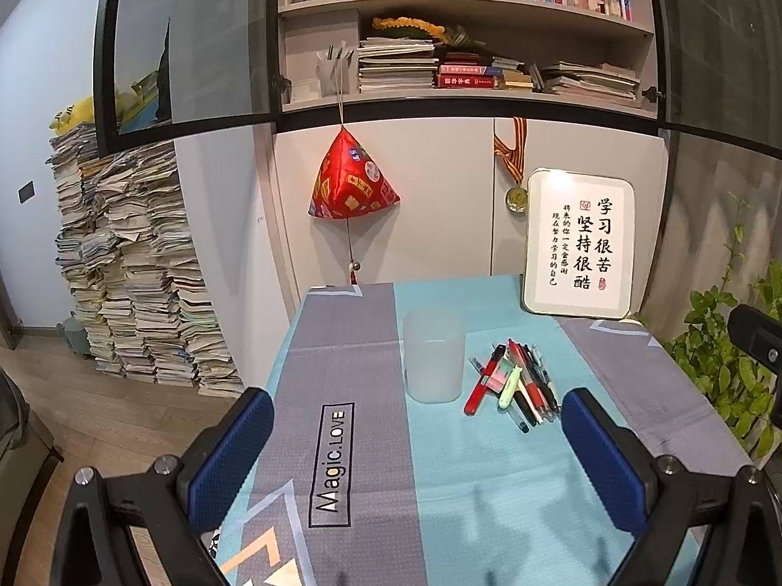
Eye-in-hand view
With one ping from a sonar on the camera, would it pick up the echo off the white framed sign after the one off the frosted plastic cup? yes
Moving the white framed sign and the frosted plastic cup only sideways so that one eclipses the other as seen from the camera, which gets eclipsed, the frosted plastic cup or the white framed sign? the white framed sign
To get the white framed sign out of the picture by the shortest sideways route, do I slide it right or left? right
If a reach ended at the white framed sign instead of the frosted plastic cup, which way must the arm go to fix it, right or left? left
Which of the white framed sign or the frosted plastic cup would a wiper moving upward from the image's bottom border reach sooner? the frosted plastic cup
